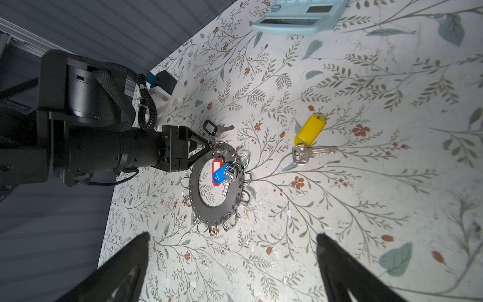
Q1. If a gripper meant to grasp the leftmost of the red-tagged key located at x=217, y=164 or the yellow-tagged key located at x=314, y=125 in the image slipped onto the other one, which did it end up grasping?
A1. The yellow-tagged key

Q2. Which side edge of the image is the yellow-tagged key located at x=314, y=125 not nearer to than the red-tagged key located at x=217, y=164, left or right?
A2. Left

